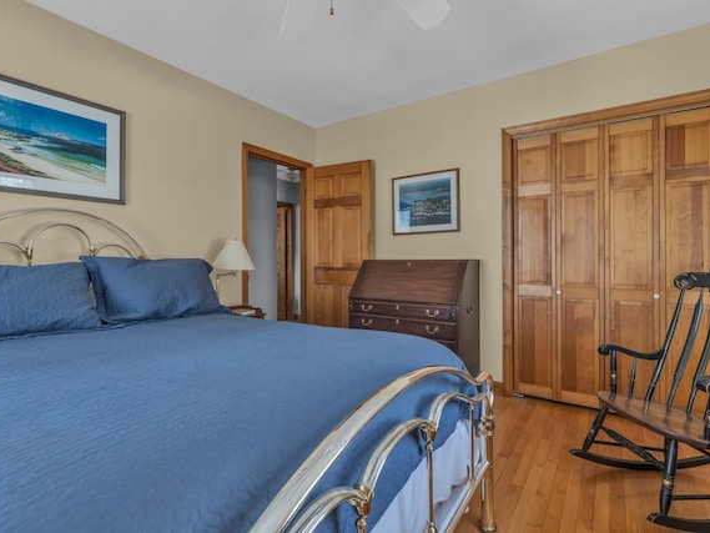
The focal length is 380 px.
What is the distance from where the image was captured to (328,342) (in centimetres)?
151

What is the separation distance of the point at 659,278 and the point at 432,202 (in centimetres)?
173

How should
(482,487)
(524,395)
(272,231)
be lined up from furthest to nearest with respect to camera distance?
(272,231), (524,395), (482,487)

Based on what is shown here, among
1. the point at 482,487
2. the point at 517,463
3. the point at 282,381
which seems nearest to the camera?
the point at 282,381

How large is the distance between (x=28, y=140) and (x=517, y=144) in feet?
10.6

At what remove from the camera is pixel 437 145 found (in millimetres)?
3327

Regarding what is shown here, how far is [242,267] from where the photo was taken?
291cm

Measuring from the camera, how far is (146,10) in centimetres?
226

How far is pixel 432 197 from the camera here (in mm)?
3335

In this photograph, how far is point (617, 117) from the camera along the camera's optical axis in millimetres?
2548

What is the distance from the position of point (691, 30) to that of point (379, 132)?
232 cm

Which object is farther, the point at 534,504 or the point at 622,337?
the point at 622,337

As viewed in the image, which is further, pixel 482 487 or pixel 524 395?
pixel 524 395

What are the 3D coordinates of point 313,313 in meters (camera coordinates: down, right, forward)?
(0.49, -0.43, 3.94)

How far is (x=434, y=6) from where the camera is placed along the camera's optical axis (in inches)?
67.7

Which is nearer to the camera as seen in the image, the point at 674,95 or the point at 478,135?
the point at 674,95

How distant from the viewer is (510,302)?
297cm

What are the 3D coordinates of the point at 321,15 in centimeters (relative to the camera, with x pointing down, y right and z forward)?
(-150, -20, 226)

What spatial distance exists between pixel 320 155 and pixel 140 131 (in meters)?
1.85

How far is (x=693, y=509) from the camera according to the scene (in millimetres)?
1546

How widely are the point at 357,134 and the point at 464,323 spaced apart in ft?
7.18

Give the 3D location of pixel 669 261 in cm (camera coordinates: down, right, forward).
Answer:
(-3, 205, 239)

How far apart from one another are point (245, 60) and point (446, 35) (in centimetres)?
145
